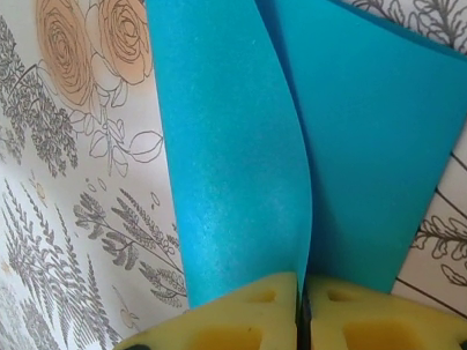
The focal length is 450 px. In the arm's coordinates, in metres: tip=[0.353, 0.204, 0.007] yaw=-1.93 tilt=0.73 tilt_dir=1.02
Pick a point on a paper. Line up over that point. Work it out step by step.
Paper: at (378, 143)
Spot straight below the gripper: (306, 291)
Error right in the image ≈ 0.018 m
Error up in the image ≈ 0.038 m
Image right, in the arm's axes = (cos(yaw), sin(yaw)) = (cos(-1.93), sin(-1.93)) = (-0.352, -0.936)
Image up, in the arm's axes = (-sin(yaw), cos(yaw)) = (0.936, -0.352)
Move = error right × image right + error up × image up = 0.018 × (-0.352, -0.936) + 0.038 × (0.936, -0.352) = (0.029, -0.030) m
Target = tip + move = (0.353, 0.204) + (0.029, -0.030) = (0.382, 0.174) m
Length of the move = √(0.029² + (-0.030)²) = 0.042 m
Lined up before moving (within 0.02 m)? 0.042 ≥ 0.02, so no
